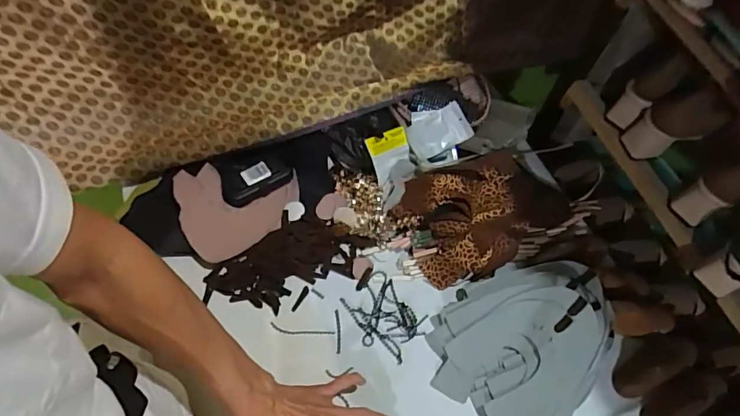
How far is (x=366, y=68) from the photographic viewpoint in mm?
798

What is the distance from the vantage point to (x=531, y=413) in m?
0.571

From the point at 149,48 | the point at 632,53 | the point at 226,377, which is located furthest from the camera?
the point at 632,53

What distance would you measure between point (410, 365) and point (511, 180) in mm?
315

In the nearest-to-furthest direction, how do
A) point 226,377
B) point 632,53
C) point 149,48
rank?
point 226,377
point 149,48
point 632,53

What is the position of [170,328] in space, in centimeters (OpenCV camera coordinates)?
(-17.8, 10.8, 40.4)

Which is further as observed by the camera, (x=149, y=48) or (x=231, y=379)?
(x=149, y=48)

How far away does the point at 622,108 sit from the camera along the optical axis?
2.252 feet

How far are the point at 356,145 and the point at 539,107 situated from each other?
689mm

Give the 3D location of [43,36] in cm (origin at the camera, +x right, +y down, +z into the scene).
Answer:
(-42.7, -22.5, 59.1)

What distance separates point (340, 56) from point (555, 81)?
57.0 centimetres

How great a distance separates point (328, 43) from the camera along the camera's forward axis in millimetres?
786

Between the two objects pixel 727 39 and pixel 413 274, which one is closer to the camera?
pixel 727 39

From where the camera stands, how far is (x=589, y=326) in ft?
1.900

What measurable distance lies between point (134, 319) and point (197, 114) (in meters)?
0.462

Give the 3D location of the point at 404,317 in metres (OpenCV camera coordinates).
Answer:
(0.050, 0.160, 0.656)

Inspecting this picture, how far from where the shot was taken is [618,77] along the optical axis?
2.496ft

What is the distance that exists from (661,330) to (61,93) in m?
0.945

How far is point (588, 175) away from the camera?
863 mm

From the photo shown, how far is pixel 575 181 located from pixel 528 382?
0.431m

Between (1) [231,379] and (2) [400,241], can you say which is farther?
(2) [400,241]

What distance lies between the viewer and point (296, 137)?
738mm

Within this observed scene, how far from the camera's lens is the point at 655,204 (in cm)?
66.3
